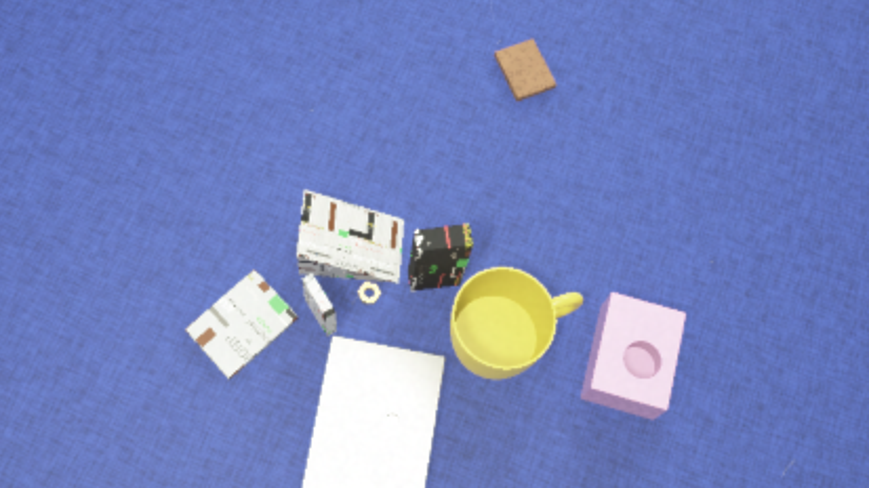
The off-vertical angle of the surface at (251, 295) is 90°.
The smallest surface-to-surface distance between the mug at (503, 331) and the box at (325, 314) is 9 centimetres.
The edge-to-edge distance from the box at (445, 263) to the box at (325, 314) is 7 centimetres.
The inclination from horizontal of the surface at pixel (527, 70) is 0°.
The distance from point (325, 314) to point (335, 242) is 8 centimetres.
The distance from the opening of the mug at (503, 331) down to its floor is 7 centimetres.
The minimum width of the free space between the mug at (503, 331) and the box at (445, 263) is 1 centimetre.
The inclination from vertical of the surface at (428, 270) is 0°.
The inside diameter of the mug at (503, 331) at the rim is 8 centimetres.
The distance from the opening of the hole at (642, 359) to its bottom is 2 centimetres.
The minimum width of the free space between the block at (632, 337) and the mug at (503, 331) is 2 centimetres.
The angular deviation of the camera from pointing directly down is 18°.
